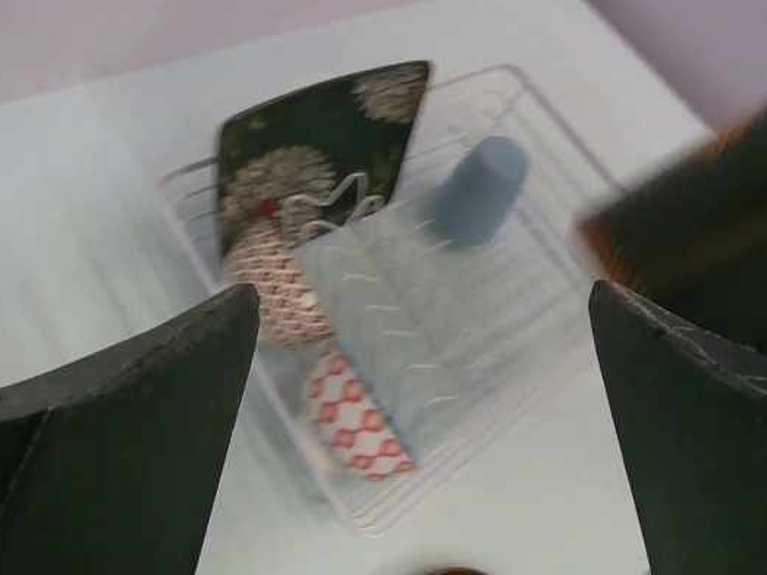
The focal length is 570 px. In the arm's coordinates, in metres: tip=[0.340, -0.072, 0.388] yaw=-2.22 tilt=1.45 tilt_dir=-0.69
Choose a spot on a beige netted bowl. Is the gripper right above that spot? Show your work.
Beige netted bowl: pixel (270, 289)
Spot straight below the gripper: (301, 486)
Offset right in the image ≈ -0.044 m
Offset up in the image ≈ 0.119 m
Image right, in the arm's axes = (cos(yaw), sin(yaw)) = (cos(-2.22), sin(-2.22)) = (-0.605, -0.797)
Image up, in the arm's axes = (-sin(yaw), cos(yaw)) = (0.797, -0.605)
Move = offset right × image right + offset up × image up = -0.044 × (-0.605, -0.797) + 0.119 × (0.797, -0.605) = (0.121, -0.037) m
Goal = tip + move = (0.340, -0.072) + (0.121, -0.037) = (0.461, -0.109) m
Distance to move = √(0.121² + (-0.037)²) = 0.127 m
Lined up (within 0.02 m)? 0.127 ≥ 0.02, so no
